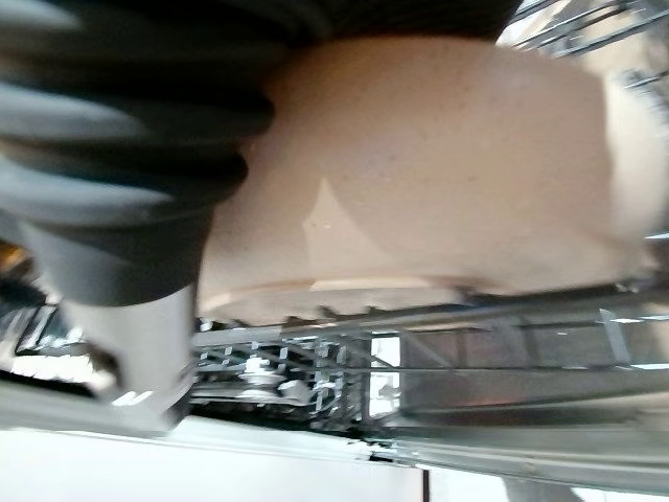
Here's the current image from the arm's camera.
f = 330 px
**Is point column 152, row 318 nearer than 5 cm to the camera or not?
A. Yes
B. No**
B. No

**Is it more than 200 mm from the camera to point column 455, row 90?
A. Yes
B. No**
B. No

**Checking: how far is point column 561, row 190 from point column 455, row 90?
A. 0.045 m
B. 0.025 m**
A. 0.045 m

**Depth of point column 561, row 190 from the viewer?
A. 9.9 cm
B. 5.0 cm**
A. 9.9 cm

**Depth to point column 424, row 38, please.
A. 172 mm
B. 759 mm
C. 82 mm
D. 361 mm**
C. 82 mm

